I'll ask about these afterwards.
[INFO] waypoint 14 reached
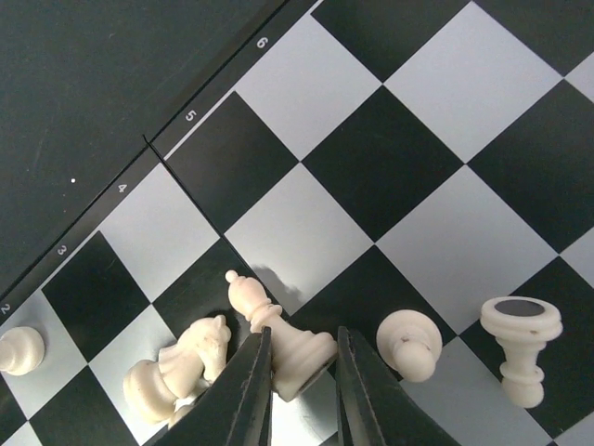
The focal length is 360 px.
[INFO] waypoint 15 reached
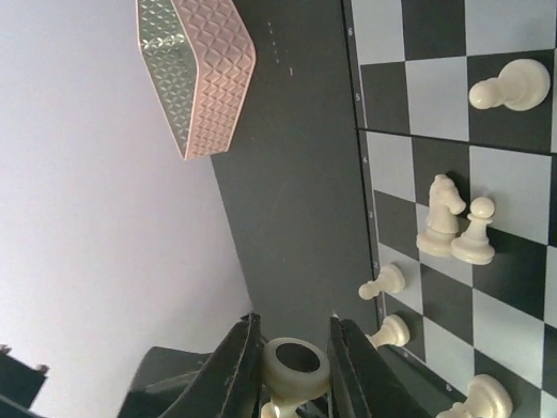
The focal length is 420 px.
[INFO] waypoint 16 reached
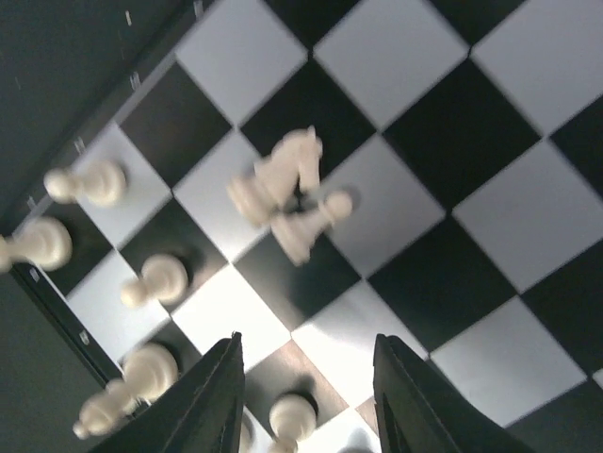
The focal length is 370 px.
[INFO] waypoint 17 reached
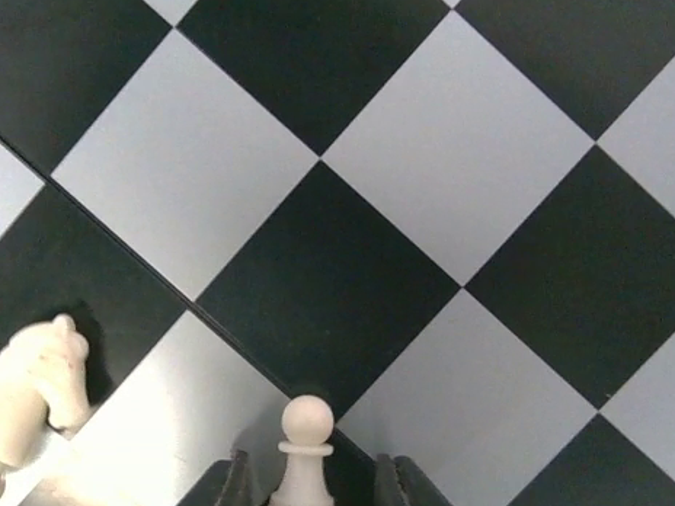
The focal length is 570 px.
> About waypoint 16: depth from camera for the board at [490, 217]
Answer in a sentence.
The board at [490, 217] is at a depth of 0.106 m.
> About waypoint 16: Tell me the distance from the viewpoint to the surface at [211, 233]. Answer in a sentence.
The image puts the surface at [211, 233] at a depth of 0.125 m.
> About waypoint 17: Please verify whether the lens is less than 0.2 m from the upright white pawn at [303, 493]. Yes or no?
Yes.
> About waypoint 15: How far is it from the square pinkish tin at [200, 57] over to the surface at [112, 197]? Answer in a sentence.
The straight-line distance between the square pinkish tin at [200, 57] and the surface at [112, 197] is 0.325 m.
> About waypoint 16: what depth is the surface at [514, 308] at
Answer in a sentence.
From the lens, the surface at [514, 308] is about 0.108 m away.
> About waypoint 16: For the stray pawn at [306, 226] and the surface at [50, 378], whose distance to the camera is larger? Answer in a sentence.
Given the stray pawn at [306, 226] and the surface at [50, 378], the farther one from the lens is the surface at [50, 378].
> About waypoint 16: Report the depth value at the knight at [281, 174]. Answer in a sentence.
In camera coordinates, the knight at [281, 174] has a depth of 0.108 m.
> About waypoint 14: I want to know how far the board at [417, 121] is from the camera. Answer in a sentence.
The range from the camera to the board at [417, 121] is 0.098 m.
